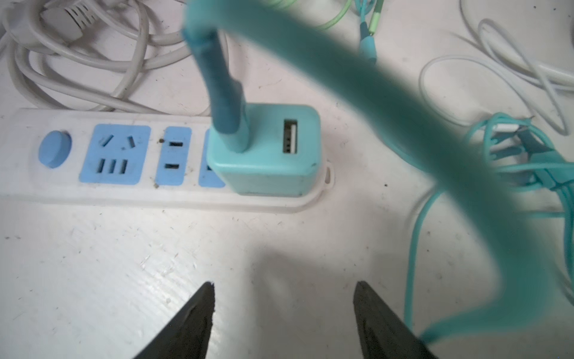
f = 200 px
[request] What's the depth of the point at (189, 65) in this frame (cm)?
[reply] 16.7
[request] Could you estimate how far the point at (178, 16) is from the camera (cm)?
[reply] 18.1
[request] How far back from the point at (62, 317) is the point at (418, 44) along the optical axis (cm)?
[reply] 5.9
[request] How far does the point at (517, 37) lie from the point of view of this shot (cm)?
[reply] 18.2
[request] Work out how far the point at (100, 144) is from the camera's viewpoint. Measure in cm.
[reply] 11.7
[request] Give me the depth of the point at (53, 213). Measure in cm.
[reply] 13.3
